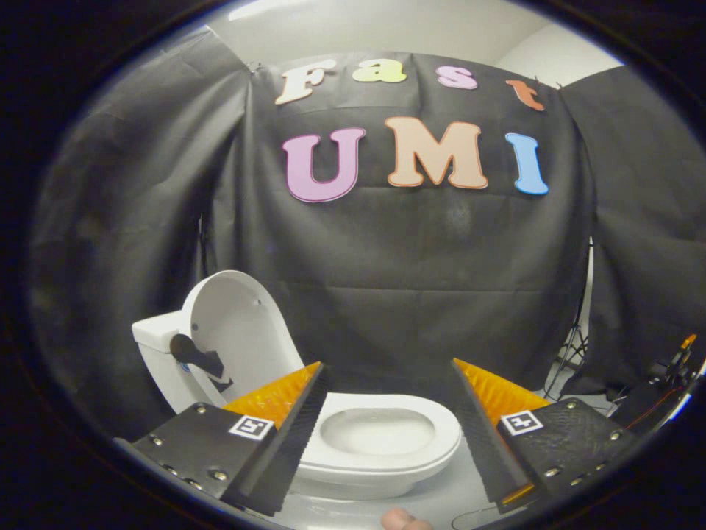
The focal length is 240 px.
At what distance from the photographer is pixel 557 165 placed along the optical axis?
25.38 inches

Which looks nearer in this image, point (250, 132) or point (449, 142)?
point (449, 142)

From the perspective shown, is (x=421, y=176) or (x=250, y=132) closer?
(x=421, y=176)

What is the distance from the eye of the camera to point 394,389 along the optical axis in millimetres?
795

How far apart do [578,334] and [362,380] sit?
1113 millimetres

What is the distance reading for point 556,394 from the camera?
0.705 meters

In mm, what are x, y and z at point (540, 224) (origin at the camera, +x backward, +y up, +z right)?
(-675, 181, 675)

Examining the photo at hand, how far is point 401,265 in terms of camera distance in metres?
0.778

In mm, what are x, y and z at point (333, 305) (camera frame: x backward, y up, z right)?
(-823, -161, -70)

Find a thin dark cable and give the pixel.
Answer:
[466, 514]

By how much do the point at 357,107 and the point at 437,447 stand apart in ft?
4.010

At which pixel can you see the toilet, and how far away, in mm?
(382, 442), 400 mm

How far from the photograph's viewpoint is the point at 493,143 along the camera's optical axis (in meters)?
0.689

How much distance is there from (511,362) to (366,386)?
1.917 feet

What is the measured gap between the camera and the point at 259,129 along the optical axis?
2.788 ft

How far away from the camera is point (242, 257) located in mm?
860

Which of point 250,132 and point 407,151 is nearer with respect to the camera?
point 407,151

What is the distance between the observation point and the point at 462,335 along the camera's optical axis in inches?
28.98

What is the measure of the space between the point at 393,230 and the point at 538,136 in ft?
2.685
